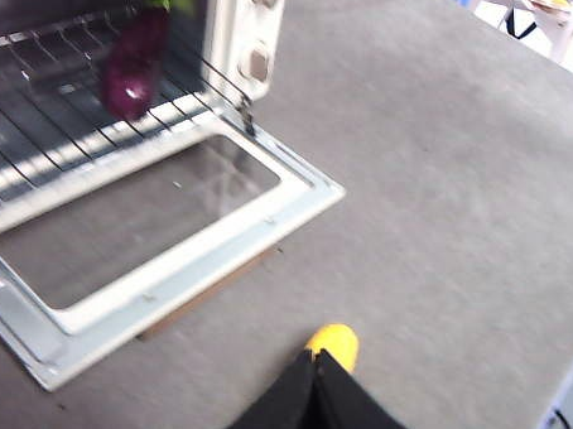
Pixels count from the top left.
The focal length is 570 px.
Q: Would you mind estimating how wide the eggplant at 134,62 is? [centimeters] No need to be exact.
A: The eggplant at 134,62 has a width of 4 centimeters.
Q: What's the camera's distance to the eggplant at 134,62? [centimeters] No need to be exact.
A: The camera sees the eggplant at 134,62 at a depth of 46 centimeters.
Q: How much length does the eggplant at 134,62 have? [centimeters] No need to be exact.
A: Along its longest axis, the eggplant at 134,62 measures 9 centimeters.
